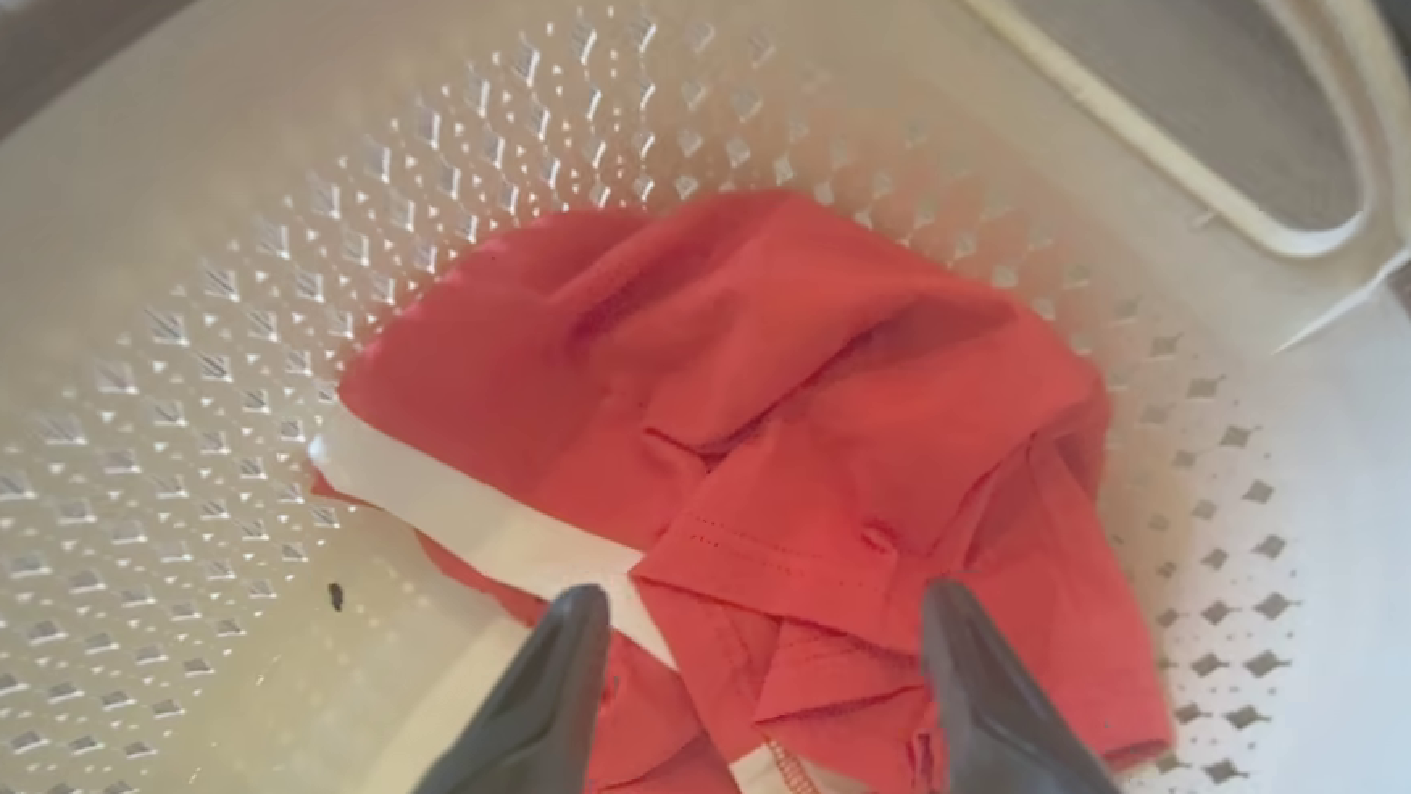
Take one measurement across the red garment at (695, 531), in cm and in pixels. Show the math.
Real size ≈ 17.6 cm
Edge pixels: (455, 580), (1106, 448)
Size in the image = √((1106 − 455)² + (580 − 448)²) = 664 px
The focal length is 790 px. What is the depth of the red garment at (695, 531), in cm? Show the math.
Distance from the camera = focal length × real size / size in the image = 790 × 17.6 / 664 = 20.9 cm
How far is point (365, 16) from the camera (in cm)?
13.2
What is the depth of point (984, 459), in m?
0.182
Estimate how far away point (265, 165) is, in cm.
13.7
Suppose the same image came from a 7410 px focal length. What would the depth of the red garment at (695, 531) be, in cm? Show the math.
Distance from the camera = focal length × real size / size in the image = 7410 × 17.6 / 664 = 196.4 cm
